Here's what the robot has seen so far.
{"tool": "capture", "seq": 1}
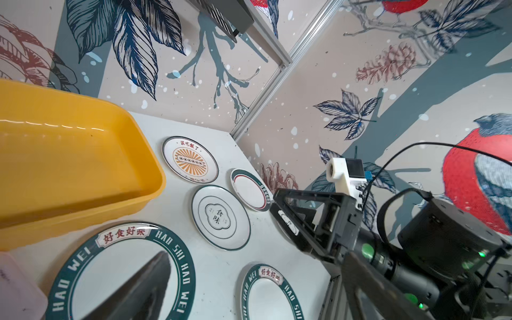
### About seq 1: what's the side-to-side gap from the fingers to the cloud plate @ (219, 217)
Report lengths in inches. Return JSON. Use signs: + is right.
{"right_in": -3.6}

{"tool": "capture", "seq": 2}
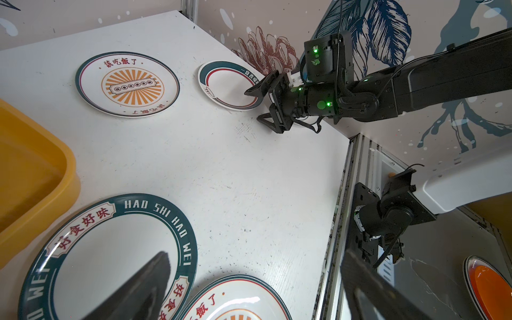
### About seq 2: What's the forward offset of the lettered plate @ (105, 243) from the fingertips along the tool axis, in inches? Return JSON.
{"value_in": 4.3}

